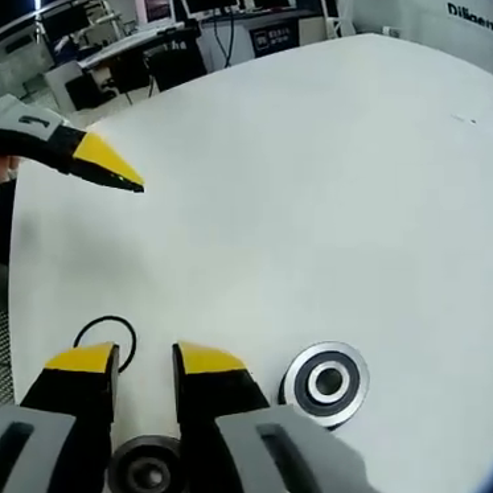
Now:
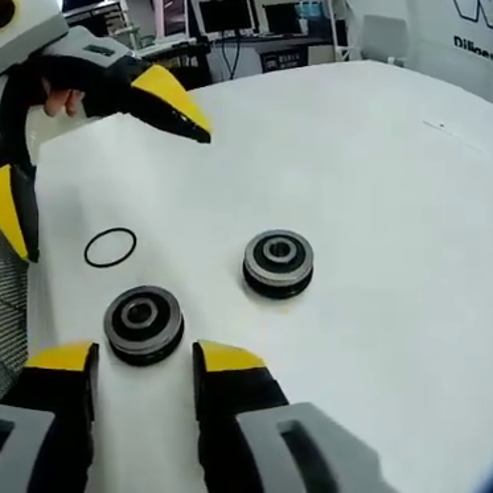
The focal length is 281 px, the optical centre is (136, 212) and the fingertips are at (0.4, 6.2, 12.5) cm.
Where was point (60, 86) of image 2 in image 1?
[0, 154]
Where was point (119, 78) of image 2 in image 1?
[60, 150]
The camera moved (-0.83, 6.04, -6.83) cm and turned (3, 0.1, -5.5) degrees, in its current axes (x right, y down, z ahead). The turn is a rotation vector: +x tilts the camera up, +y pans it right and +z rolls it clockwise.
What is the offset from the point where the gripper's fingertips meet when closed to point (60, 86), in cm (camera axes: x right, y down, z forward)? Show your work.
In image 1: (0, 154)
Lens distortion: significant, but it mostly cancels in the depth
Without the rotation = (0, 154) rotated by (-3, -0.1, 5.5) degrees = (6, 157)
Disparity in y = 157 - 86 = 71 px
Pixels from centre = 157 - 212 = -55 px
Depth = (focal length * move down - pixels from centre * move ahead) / disparity = (281 * 6.04 - (-55) * (-6.83)) / 71 = (1697.24 - 375.65) / 71 = 1321.59 / 71 = 18.6 cm
Right of the camera: about -5.6 cm
Down from the camera: about -9.2 cm
Offset = (right, down, depth) - fingertips = (-5.6, -9.2, 18.6) - (0.4, 6.2, 12.5) = (-6.0, -15.4, 6.1) cm
If I closed now, would that point be between the fingertips? no
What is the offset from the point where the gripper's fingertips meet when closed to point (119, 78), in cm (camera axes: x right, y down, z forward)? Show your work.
In image 1: (60, 150)
Lens distortion: too large to triangulate
Estimated depth: about 13.7 cm
Right of the camera: about -0.9 cm
Down from the camera: about -7.1 cm
Offset = (right, down, depth) - fingertips = (-0.9, -7.1, 13.7) - (0.4, 6.2, 12.5) = (-1.3, -13.3, 1.2) cm
If I closed now, would that point be between the fingertips? no
